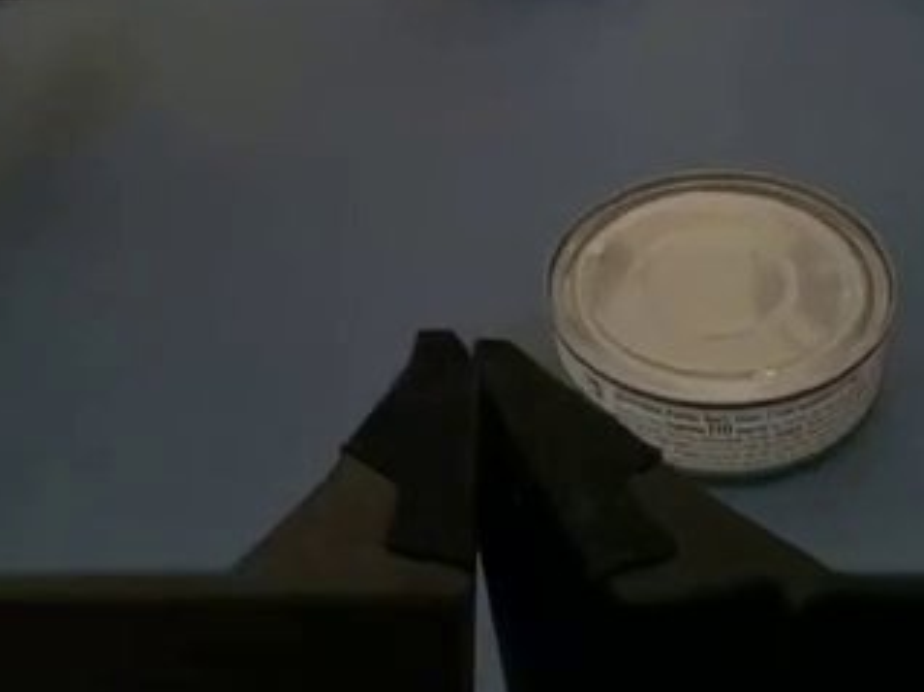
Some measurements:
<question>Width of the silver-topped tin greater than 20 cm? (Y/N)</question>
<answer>N</answer>
